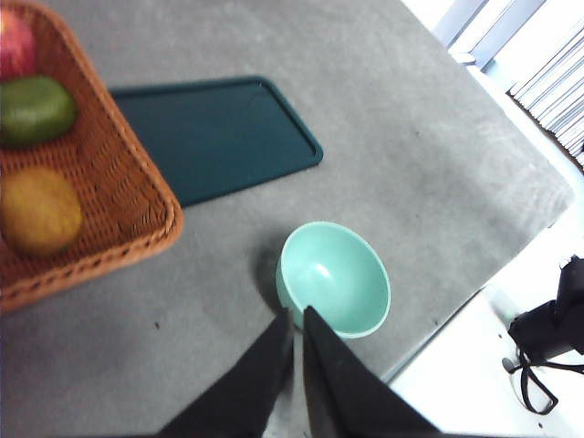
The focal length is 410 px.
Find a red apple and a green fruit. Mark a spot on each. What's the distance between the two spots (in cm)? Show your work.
Red apple: pixel (16, 40), depth ≈ 35.2 cm
Green fruit: pixel (37, 109), depth ≈ 34.8 cm
Gap across the image ≈ 6.4 cm
Depth gap = 35.2 − 34.8 = 0.4 cm
Distance = √(gap across the image² + depth gap²) = √(6.4² + 0.4²) = 6.4 cm
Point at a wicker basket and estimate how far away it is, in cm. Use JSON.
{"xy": [132, 213], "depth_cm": 36.4}
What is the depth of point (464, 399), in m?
0.45
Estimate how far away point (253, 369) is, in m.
0.09
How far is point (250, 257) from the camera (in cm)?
43.1
